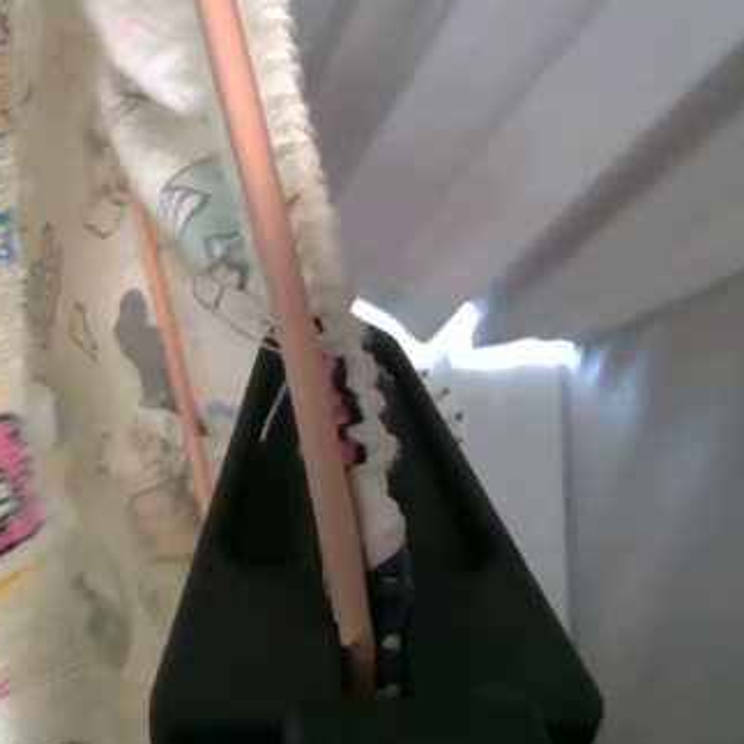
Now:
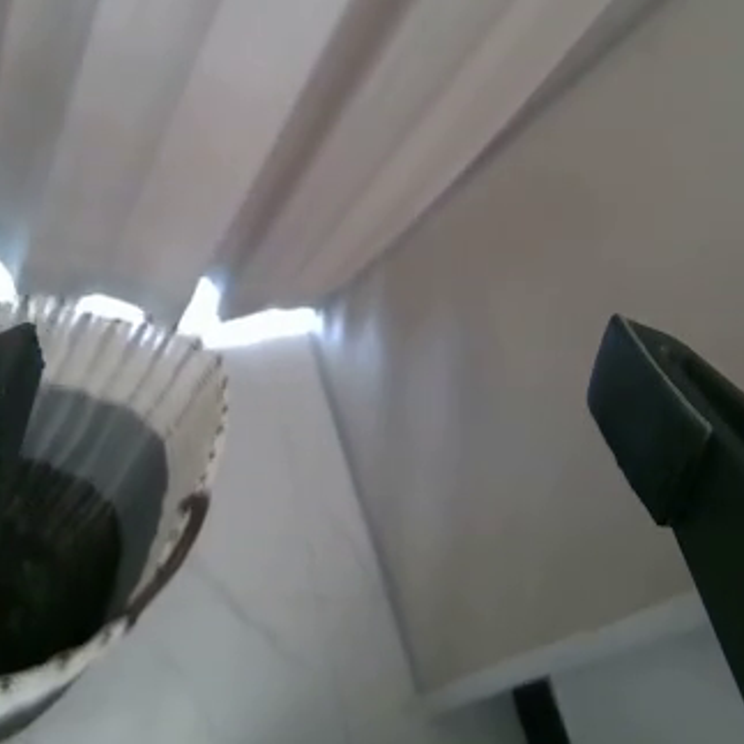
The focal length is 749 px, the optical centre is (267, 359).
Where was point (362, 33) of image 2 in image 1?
[704, 102]
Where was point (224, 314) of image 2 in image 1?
[479, 340]
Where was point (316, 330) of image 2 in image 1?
[570, 364]
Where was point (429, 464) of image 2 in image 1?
[657, 543]
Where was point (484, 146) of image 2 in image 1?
out of view
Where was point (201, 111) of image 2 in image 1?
[504, 155]
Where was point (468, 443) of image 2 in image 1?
[707, 538]
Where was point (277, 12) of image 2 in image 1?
[610, 75]
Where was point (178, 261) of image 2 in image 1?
[445, 281]
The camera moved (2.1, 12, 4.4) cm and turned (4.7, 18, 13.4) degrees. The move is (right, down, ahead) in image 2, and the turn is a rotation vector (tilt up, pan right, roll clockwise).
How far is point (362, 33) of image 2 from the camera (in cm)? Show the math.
Same point in image 1: (704, 102)
Lens distortion: small
With the camera's turn undone = (704, 102) rotated by (-4.7, -18, -13.4) degrees = (372, 136)
Shift in y = 136 - 33 = 103 px
Pixels from centre = 136 - 359 = -223 px
Depth = (focal length * move down - pixels from centre * move ahead) / shift = (749 * 12 - (-223) * 4.4) / 103 = (8988 - (-981.2)) / 103 = 9969.2 / 103 = 96.8 cm
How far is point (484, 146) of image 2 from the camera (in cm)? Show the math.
Same point in image 1: out of view, so can't triangulate
Depth by eye: about 127.9 cm
